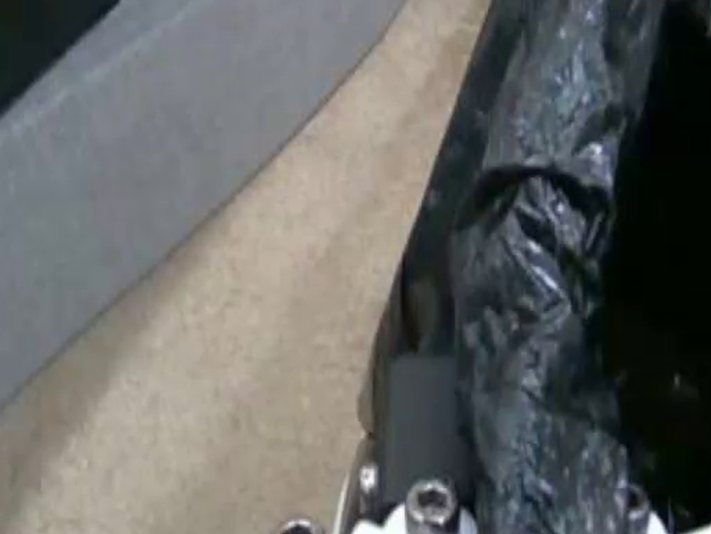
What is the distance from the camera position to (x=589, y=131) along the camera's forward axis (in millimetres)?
110

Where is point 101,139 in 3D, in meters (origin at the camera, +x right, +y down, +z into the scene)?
(-0.202, -0.076, 0.572)

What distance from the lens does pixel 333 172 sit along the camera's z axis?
0.752 meters

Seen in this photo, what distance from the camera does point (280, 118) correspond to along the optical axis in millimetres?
746

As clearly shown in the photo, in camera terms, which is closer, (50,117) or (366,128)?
(50,117)

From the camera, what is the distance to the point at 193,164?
2.183ft

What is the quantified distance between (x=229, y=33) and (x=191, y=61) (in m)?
0.043

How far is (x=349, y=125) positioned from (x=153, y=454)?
0.366 m

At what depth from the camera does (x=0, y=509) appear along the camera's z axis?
546 mm

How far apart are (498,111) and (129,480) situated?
51.0 cm

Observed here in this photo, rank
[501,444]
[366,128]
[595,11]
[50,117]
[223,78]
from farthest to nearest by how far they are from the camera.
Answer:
1. [366,128]
2. [223,78]
3. [50,117]
4. [595,11]
5. [501,444]

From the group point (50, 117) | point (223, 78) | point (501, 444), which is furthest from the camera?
point (223, 78)

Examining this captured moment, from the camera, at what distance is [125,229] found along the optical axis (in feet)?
2.069

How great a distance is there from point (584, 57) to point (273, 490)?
18.73 inches

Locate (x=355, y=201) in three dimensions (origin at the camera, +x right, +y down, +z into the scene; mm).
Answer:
(2, -51, 728)

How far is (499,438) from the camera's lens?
0.094 metres

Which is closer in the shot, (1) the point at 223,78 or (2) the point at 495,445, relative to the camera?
(2) the point at 495,445

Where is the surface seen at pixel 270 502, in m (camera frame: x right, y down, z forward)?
(-0.067, 0.143, 0.543)

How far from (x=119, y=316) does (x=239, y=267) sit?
0.115 m

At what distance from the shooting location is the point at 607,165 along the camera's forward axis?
0.355 ft

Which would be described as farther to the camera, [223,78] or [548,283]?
[223,78]

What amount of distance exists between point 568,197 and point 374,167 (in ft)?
2.150

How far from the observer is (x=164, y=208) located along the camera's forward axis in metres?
0.657
